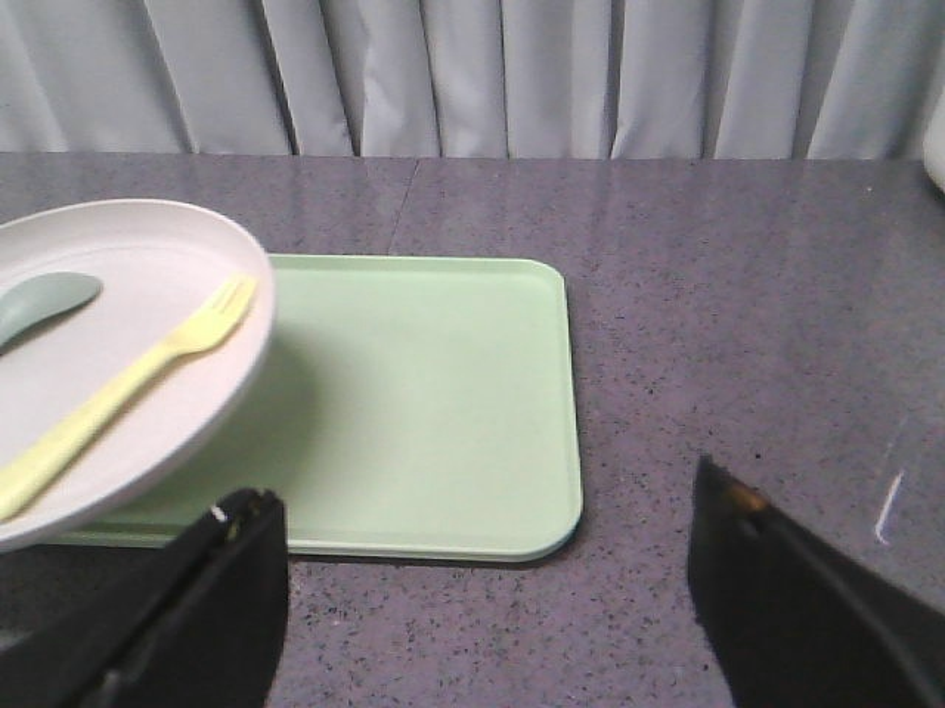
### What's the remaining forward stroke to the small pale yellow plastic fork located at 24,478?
17.8 cm

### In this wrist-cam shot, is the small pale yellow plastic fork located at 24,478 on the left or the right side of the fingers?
Left

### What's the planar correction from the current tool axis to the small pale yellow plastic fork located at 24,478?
Left: 19.7 cm, down: 9.9 cm

